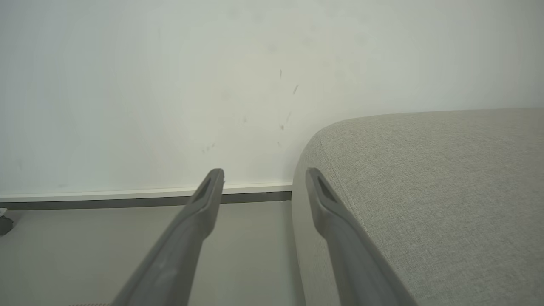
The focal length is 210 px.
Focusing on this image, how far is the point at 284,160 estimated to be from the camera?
55.0 centimetres

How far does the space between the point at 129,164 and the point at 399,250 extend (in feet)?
2.066

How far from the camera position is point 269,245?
522 millimetres

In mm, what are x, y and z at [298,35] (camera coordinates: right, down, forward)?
(48, -253, 388)

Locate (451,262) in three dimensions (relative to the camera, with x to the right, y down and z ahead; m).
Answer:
(0.130, 0.068, 0.143)

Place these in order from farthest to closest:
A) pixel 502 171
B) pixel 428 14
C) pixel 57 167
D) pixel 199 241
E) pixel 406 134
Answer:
pixel 57 167, pixel 428 14, pixel 406 134, pixel 502 171, pixel 199 241

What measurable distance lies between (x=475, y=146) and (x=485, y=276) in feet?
0.543

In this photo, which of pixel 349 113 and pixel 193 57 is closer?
pixel 193 57

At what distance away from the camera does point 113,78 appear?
1.393 ft

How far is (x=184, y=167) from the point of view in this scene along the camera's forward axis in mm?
558

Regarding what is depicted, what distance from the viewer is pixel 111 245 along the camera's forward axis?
0.537 metres

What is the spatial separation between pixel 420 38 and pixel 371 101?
0.470 feet

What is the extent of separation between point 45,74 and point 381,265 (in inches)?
26.42

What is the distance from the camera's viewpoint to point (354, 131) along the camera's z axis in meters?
0.303

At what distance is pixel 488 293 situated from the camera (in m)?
0.122

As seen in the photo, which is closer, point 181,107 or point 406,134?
point 406,134

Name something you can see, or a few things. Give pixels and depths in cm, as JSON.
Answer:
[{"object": "grey seat", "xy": [446, 191], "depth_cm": 18.6}, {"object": "skirting board", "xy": [127, 195], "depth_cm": 60.2}]

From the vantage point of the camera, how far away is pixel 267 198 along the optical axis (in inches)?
24.47
